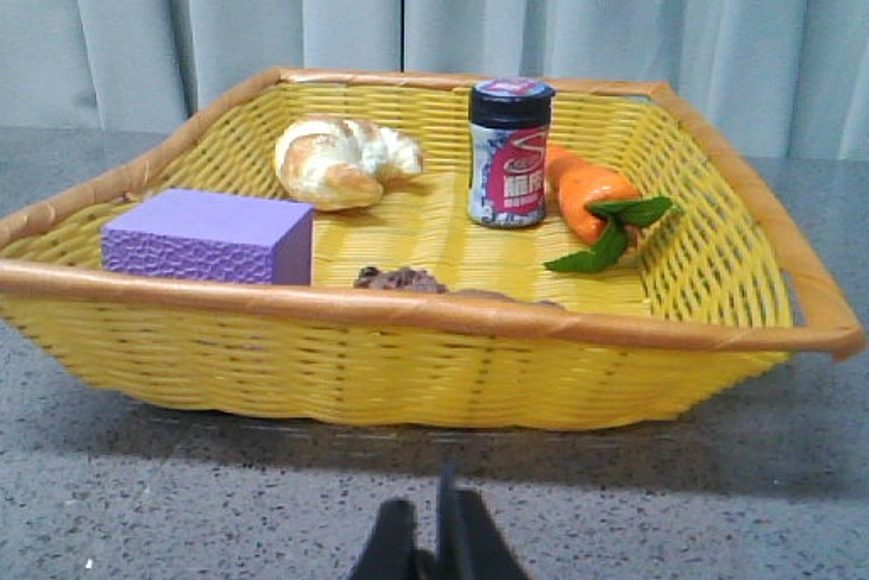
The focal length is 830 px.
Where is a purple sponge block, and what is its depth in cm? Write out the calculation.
Position in the image: (183, 234)
Edges: (104, 229), (311, 242)
Span in pixels = sqrt((311 - 104)^2 + (242 - 229)^2) = 207 px
Actual span: about 7.6 cm
Depth = focal length * actual span / span in pixels = 830 * 7.6 / 207 = 30.5 cm
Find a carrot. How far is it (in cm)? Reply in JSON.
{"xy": [582, 183], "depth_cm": 47.1}
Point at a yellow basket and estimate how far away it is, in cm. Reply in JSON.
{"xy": [530, 350], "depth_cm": 25.2}
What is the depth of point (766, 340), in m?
0.24
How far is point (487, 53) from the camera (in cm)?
72.8
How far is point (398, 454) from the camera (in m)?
0.29
